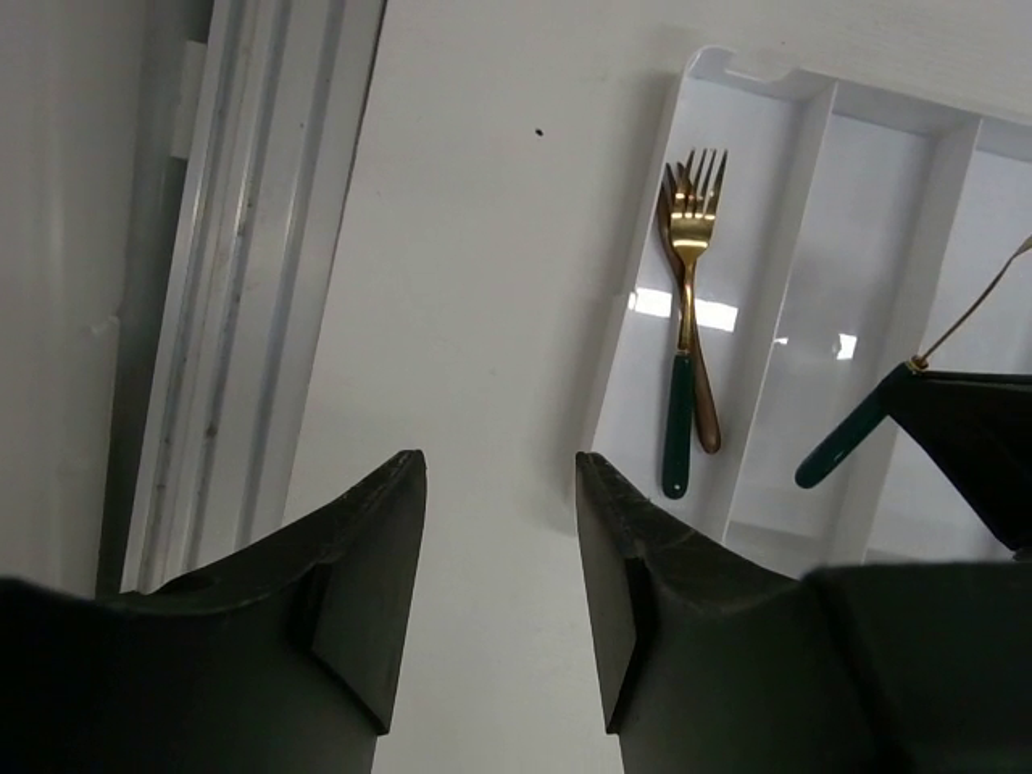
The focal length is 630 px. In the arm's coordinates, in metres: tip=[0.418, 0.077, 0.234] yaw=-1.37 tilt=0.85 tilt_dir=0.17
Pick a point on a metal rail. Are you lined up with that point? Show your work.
Metal rail: at (242, 291)
Going straight down, the gripper lands at: (497, 409)
Gap right in the image ≈ -0.150 m
Gap up in the image ≈ 0.070 m
Image right, in the arm's axes = (cos(yaw), sin(yaw)) = (cos(-1.37), sin(-1.37)) = (0.199, -0.980)
Image up, in the arm's axes = (-sin(yaw), cos(yaw)) = (0.980, 0.199)
Move = gap right × image right + gap up × image up = -0.150 × (0.199, -0.980) + 0.070 × (0.980, 0.199) = (0.039, 0.161) m
New position = tip + move = (0.418, 0.077) + (0.039, 0.161) = (0.457, 0.238) m
Length of the move = √(0.039² + 0.161²) = 0.166 m
Lined up (within 0.02 m)? 0.166 ≥ 0.02, so no
